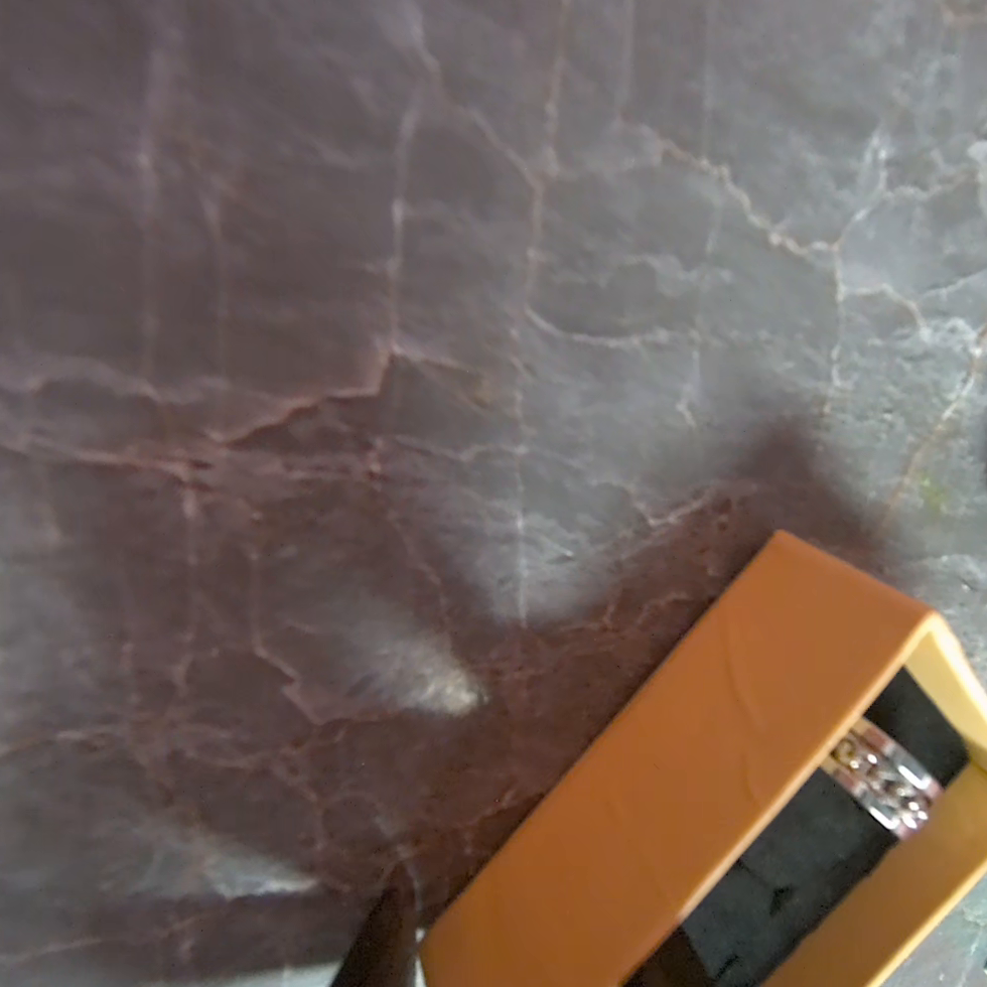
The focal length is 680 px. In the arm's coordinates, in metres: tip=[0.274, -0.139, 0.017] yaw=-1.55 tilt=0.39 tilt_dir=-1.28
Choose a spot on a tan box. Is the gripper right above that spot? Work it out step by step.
Tan box: pixel (668, 802)
Spot straight below the gripper: (518, 915)
Error right in the picture ≈ 0.015 m
Error up in the picture ≈ 0.023 m
Picture right, in the arm's axes = (cos(yaw), sin(yaw)) = (cos(-1.55), sin(-1.55)) = (0.021, -1.000)
Picture up, in the arm's axes = (-sin(yaw), cos(yaw)) = (1.000, 0.021)
Move = error right × picture right + error up × picture up = 0.015 × (0.021, -1.000) + 0.023 × (1.000, 0.021) = (0.023, -0.015) m
Goal = tip + move = (0.274, -0.139) + (0.023, -0.015) = (0.297, -0.154) m
Length of the move = √(0.023² + (-0.015)²) = 0.027 m
Lined up (within 0.02 m)? 0.027 ≥ 0.02, so no
